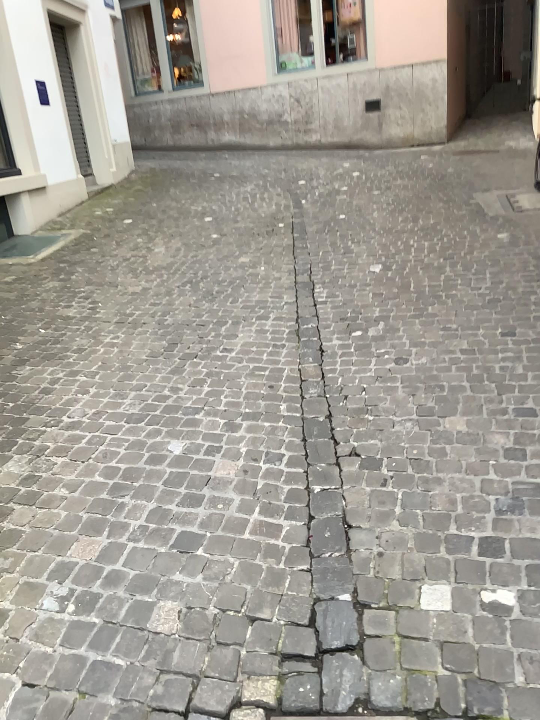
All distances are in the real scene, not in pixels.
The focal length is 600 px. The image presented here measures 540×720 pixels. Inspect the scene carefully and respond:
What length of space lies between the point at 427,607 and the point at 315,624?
34 centimetres

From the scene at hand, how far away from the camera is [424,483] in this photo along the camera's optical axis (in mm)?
2258

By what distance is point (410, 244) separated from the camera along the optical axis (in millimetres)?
4980

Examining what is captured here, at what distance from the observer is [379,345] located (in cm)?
338

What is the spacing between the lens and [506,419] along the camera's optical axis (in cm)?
256

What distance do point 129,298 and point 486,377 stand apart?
8.85ft

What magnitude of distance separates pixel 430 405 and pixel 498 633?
1231 mm

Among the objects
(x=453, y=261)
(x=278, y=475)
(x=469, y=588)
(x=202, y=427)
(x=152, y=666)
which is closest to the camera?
(x=152, y=666)

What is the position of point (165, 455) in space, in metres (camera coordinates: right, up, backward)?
(-0.45, -0.45, -2.59)

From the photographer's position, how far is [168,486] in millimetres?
2396

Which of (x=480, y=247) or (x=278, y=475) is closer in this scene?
(x=278, y=475)

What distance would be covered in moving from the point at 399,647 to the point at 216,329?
2482mm

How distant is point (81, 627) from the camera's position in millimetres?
1812

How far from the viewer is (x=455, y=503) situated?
213cm

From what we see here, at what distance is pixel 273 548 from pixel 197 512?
0.35 metres

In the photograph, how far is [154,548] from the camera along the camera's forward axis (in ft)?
6.86

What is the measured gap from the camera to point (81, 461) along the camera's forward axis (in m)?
2.59

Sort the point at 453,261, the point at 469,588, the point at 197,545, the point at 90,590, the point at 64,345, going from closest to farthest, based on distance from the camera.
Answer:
1. the point at 469,588
2. the point at 90,590
3. the point at 197,545
4. the point at 64,345
5. the point at 453,261

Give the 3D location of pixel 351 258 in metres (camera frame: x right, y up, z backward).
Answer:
(0.68, 0.76, -4.87)

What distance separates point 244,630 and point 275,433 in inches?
40.8

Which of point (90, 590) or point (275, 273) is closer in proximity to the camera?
point (90, 590)

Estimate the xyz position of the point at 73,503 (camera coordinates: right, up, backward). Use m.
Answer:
(-0.77, -0.59, -2.33)

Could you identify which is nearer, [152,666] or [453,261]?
[152,666]
